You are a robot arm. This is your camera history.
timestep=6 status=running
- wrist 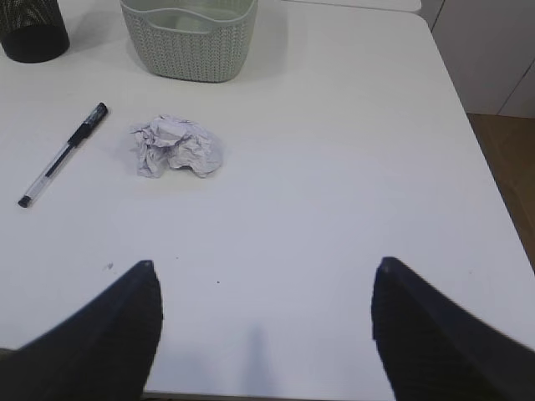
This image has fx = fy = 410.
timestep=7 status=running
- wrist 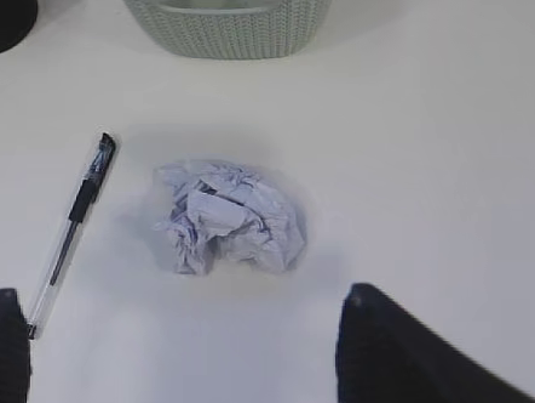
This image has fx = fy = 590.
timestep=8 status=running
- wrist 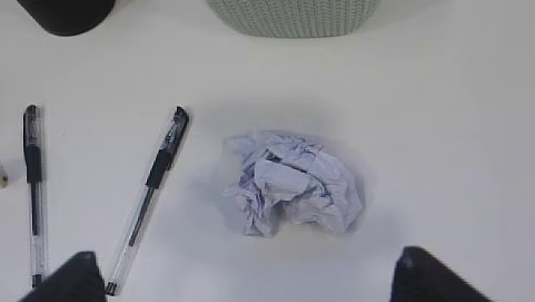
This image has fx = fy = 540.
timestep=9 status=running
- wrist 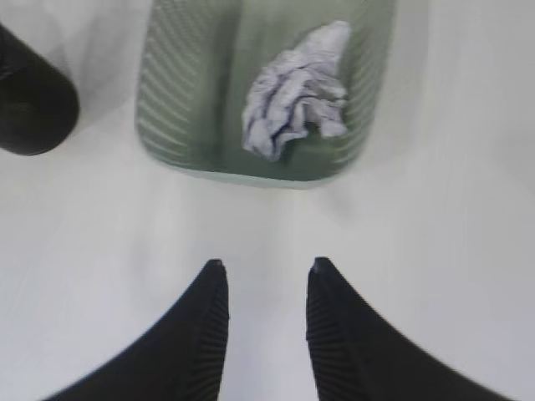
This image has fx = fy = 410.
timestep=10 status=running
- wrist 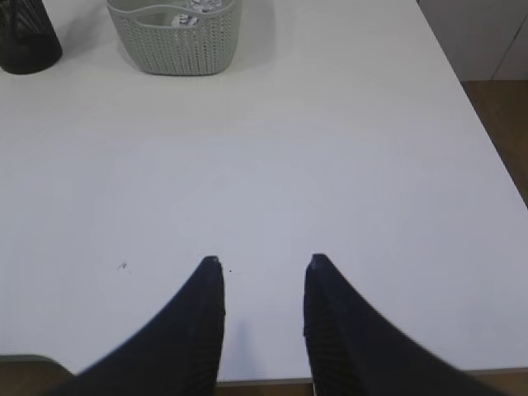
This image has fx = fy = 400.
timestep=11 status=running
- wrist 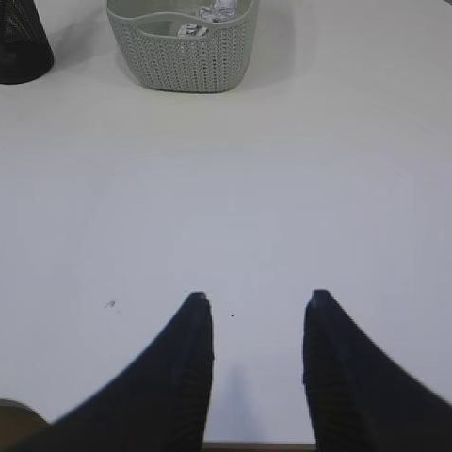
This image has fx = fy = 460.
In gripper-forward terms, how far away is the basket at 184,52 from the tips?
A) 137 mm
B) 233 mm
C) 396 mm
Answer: C
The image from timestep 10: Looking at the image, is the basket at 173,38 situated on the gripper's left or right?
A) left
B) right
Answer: A
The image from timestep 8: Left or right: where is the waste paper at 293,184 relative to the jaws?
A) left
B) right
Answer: B
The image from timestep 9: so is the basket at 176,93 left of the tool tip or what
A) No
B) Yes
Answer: B
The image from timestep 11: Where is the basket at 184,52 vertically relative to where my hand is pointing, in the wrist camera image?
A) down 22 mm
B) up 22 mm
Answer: B
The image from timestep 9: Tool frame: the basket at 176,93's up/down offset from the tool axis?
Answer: Up 9 mm.
